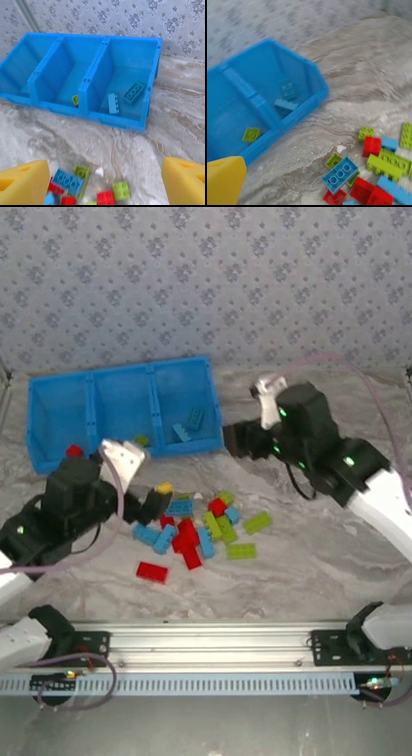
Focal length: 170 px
Which way is the blue brick at (340, 174) from the fingertips, left or right, and how far?

Approximately 0.025 meters to the right.

Measure how far the blue brick at (340, 174) sits above or below the gripper's centerline in the wrist view.

Jog 0.176 meters down.

What's the along-axis gap between the gripper tips and the blue brick at (340, 174)?

0.149 meters forward.

